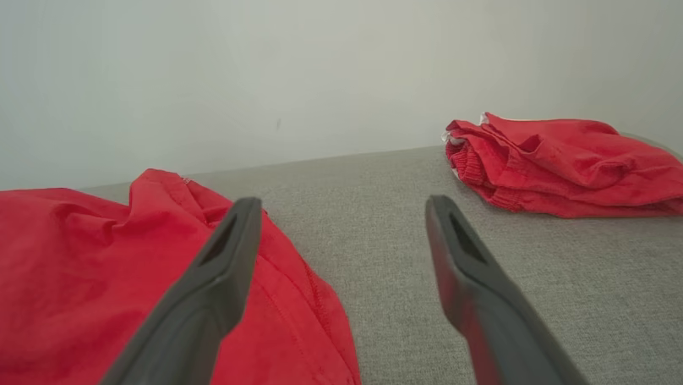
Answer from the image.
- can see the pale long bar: No.
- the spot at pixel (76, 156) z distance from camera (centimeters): 64.7
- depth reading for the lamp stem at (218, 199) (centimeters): Not visible.
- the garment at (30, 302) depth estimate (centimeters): 25.8
